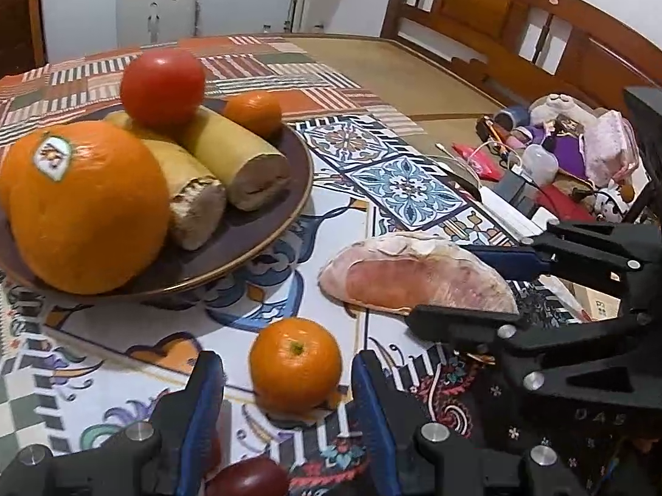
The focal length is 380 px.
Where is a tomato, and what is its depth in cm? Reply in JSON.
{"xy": [163, 87], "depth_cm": 16.7}
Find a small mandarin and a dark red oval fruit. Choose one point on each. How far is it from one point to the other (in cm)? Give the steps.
Small mandarin: pixel (296, 365), depth ≈ 12.2 cm
Dark red oval fruit: pixel (247, 489), depth ≈ 10.1 cm
Difference in the image plane ≈ 3.9 cm
Depth difference = 12.2 − 10.1 = 2.1 cm
Straight-line distance = √(difference in the image plane² + depth difference²) = √(3.9² + 2.1²) = 4.4 cm
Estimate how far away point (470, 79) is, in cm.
119.1
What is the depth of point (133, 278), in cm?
14.7
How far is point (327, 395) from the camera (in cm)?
12.8
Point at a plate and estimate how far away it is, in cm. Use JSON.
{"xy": [282, 214], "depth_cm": 18.2}
